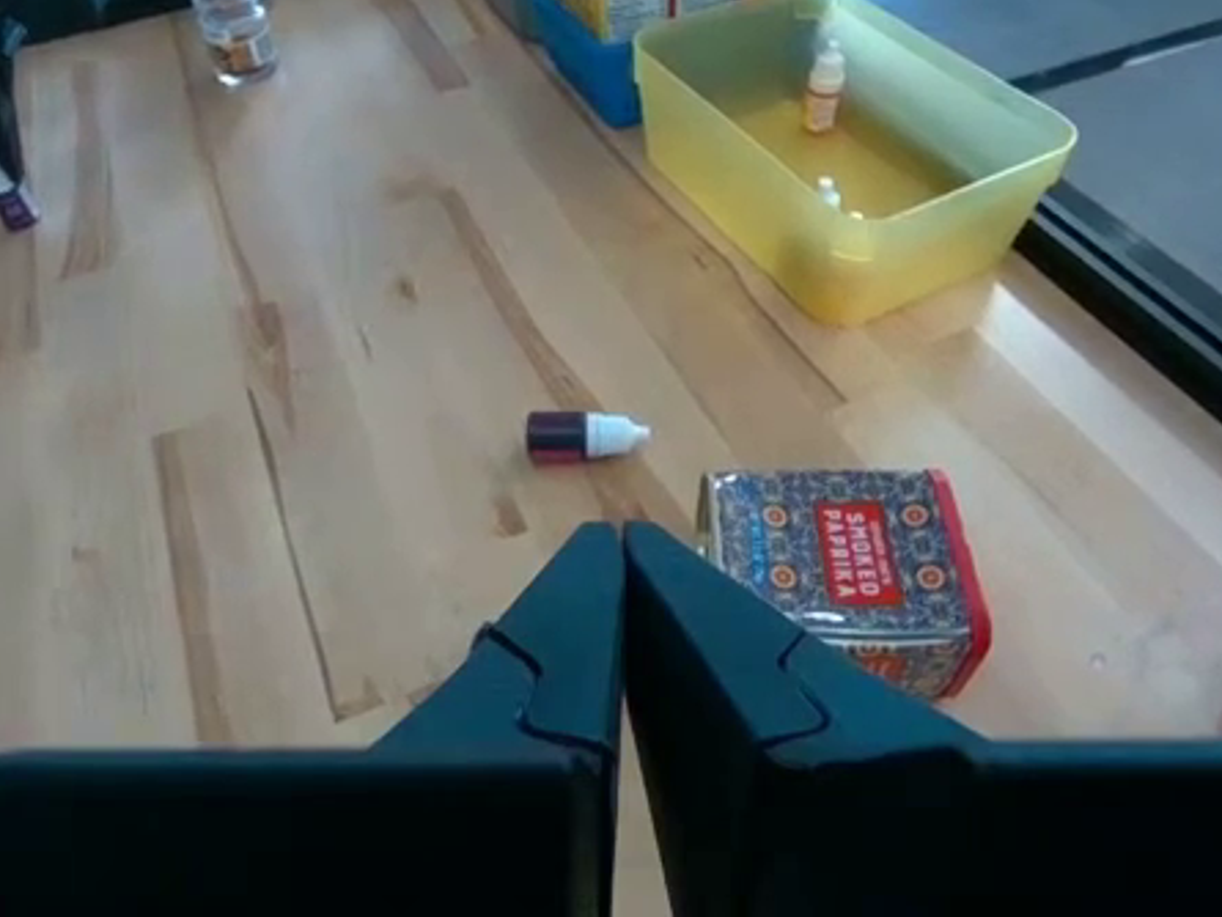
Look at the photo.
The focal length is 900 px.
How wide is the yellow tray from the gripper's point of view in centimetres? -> 20.5 cm
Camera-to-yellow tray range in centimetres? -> 45.0 cm
